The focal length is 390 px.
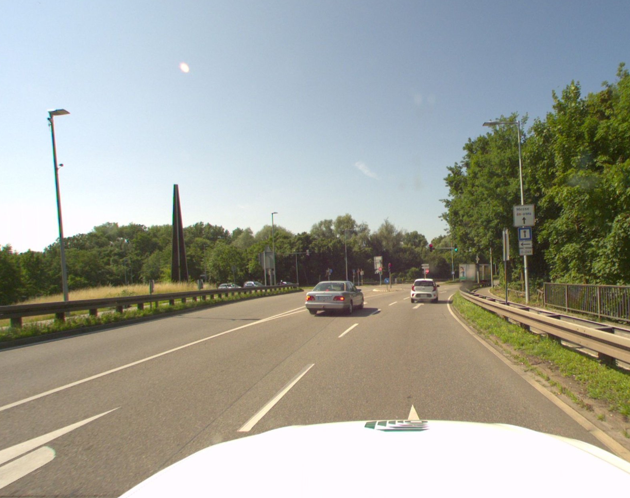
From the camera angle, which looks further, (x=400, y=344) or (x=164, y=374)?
(x=400, y=344)

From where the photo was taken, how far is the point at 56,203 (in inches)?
720

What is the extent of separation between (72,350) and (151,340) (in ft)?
5.12

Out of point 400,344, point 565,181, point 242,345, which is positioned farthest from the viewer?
point 565,181

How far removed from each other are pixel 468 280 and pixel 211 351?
54.5 meters

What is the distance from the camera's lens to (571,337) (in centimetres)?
531

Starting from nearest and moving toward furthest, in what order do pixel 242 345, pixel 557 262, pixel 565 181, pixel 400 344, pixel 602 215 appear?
pixel 400 344 → pixel 242 345 → pixel 602 215 → pixel 565 181 → pixel 557 262

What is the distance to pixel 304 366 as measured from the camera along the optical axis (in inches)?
271

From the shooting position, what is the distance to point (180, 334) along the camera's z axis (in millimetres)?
11858

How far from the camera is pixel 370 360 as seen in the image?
7099 millimetres

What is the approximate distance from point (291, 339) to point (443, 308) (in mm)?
12093

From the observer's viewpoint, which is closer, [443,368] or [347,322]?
[443,368]

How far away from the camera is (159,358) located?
27.4ft

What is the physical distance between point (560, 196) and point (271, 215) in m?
34.3

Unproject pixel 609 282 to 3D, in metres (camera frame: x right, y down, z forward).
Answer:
(9.40, 1.00, 10.74)

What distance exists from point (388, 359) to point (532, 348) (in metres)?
2.81

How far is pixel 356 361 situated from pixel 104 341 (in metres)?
7.16

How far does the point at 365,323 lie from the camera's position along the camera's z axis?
13.4 m

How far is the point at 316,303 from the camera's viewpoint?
15.3 meters

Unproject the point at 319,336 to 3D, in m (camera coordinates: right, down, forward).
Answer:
(0.21, 2.35, 10.55)

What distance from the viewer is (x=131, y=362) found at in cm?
814

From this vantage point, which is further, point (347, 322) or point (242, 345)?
point (347, 322)

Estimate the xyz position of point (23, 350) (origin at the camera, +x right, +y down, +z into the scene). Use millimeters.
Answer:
(-6201, 2250, 9834)
